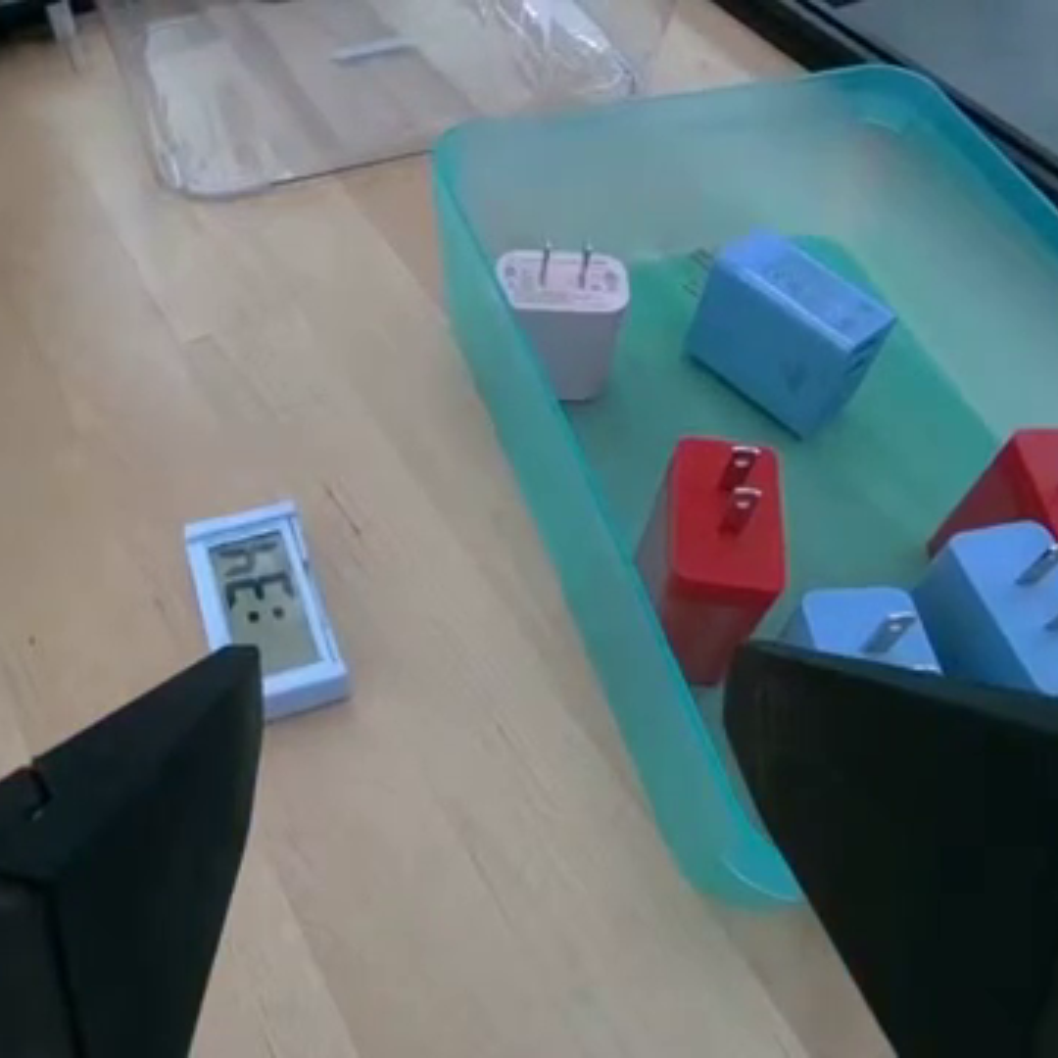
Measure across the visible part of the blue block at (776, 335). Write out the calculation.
Physical size ≈ 4.7 cm
Edge pixels: (740, 390), (823, 268)
Size in pixels = √((823 - 740)² + (390 - 268)²) = 148 px
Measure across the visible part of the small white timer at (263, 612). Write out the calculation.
Physical size ≈ 3.3 cm
Edge pixels: (208, 630), (317, 595)
Size in pixels = √((317 - 208)² + (630 - 595)²) = 114 px
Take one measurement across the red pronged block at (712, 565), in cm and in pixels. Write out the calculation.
Physical size ≈ 6.9 cm
Edge pixels: (712, 439), (712, 683)
Size in pixels = 683 - 439 = 244 px
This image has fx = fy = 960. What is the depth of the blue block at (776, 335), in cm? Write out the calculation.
Depth = focal length · physical size / size in pixels = 960 · 4.7 / 148 = 30.5 cm
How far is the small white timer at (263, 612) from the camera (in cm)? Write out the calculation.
Depth = focal length · physical size / size in pixels = 960 · 3.3 / 114 = 27.8 cm
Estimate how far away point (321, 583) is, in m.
0.298
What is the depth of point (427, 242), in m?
0.389
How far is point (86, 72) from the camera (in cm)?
45.7
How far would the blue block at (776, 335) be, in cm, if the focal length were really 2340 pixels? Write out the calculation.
Depth = focal length · physical size / size in pixels = 2340 · 4.7 / 148 = 74.3 cm
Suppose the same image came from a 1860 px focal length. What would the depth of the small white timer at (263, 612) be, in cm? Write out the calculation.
Depth = focal length · physical size / size in pixels = 1860 · 3.3 / 114 = 53.8 cm
